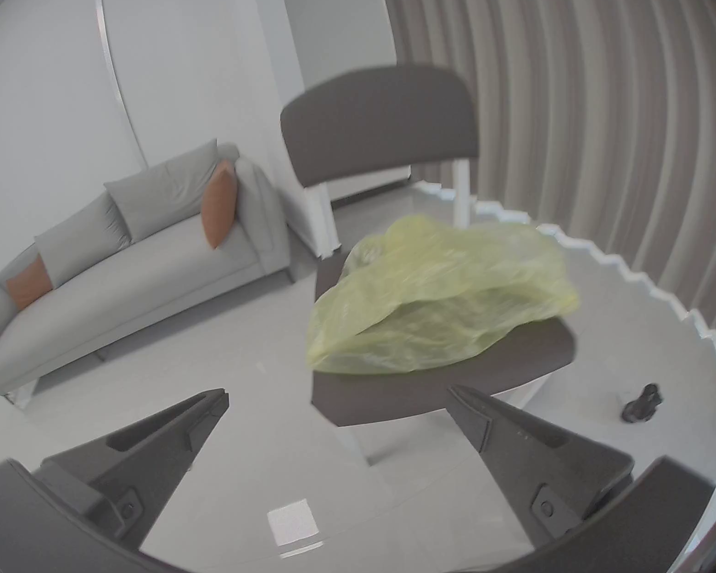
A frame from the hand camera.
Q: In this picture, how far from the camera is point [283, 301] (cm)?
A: ~112.8 cm.
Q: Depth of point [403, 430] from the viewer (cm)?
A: ~62.0 cm.
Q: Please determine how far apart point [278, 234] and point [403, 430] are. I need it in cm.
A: ~90.2 cm.
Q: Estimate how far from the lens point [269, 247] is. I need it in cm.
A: ~101.7 cm.
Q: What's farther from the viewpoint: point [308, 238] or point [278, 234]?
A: Point [308, 238].
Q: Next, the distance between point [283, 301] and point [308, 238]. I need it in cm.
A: ~39.4 cm.
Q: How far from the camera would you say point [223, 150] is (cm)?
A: ~123.6 cm.
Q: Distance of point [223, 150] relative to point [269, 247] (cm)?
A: ~87.0 cm.
